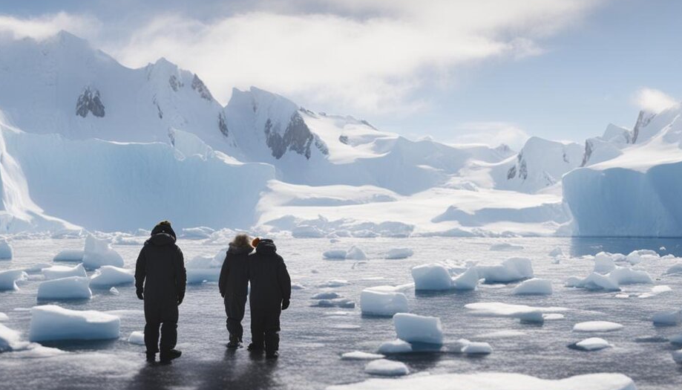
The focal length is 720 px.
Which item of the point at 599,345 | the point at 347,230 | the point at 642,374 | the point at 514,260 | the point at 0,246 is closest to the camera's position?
the point at 642,374

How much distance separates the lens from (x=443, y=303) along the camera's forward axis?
49.9ft

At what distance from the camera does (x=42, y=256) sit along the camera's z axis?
107 feet

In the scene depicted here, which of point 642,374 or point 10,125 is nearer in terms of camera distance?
point 642,374

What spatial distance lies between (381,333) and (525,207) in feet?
209

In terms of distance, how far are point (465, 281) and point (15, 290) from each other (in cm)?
1102

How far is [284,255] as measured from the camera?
1378 inches

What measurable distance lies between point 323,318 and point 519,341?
3821 millimetres

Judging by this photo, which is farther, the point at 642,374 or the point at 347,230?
the point at 347,230

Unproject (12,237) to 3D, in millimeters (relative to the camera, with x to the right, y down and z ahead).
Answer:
(-22949, 2959, 50843)

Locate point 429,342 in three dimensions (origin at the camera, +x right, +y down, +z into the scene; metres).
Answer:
(1.19, 1.98, 9.67)

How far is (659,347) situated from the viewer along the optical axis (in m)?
9.38

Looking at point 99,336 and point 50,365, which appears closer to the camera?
point 50,365

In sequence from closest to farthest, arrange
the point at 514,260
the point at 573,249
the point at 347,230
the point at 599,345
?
the point at 599,345 → the point at 514,260 → the point at 573,249 → the point at 347,230

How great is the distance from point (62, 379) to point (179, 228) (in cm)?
5957

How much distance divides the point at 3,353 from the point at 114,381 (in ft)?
8.16

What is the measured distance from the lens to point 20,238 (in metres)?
51.2

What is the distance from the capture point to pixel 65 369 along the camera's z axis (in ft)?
25.7

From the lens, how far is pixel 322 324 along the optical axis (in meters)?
11.8

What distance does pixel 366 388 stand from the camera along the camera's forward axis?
5906 mm

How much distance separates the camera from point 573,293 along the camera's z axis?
1701 cm

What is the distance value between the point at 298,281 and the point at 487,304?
7047 millimetres

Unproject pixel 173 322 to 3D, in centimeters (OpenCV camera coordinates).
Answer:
(-185, 140, 797)
